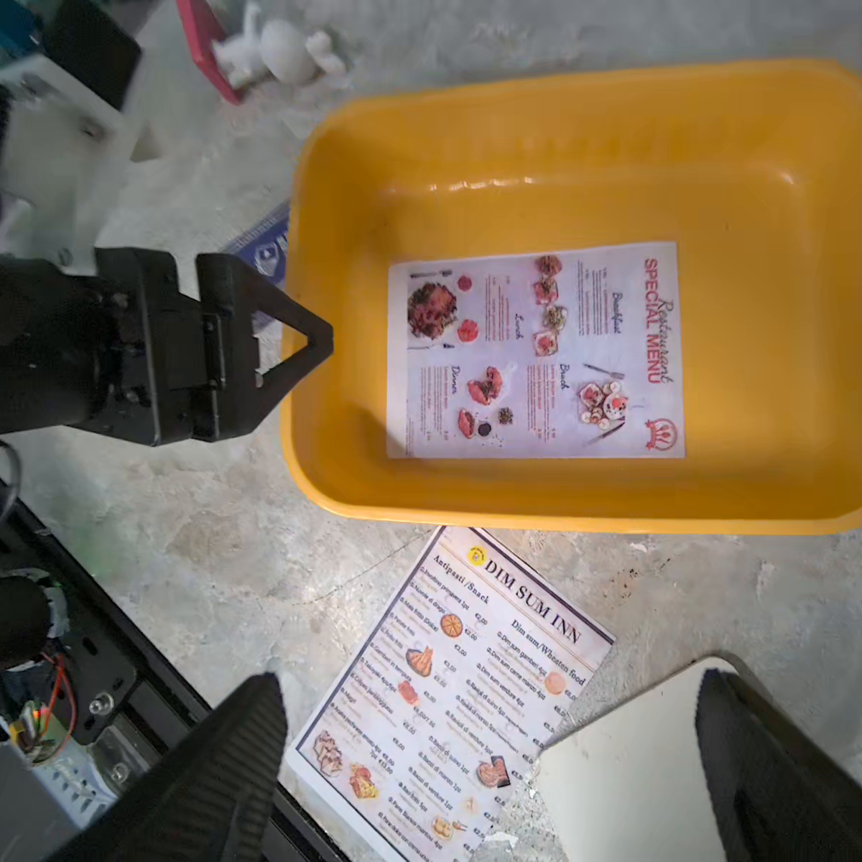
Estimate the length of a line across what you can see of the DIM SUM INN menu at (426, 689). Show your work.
Actual size ≈ 13.7 cm
Endpoints: (362, 645), (533, 762)
Size in the image = √((533 - 362)² + (762 - 645)²) = 207 px
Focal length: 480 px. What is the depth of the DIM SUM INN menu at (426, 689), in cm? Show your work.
Distance from the camera = focal length · actual size / size in the image = 480 · 13.7 / 207 = 31.8 cm
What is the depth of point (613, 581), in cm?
32.9
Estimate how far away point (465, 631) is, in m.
0.338
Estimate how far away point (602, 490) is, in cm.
31.9
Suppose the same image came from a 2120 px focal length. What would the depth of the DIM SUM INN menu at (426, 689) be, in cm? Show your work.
Distance from the camera = focal length · actual size / size in the image = 2120 · 13.7 / 207 = 140.3 cm
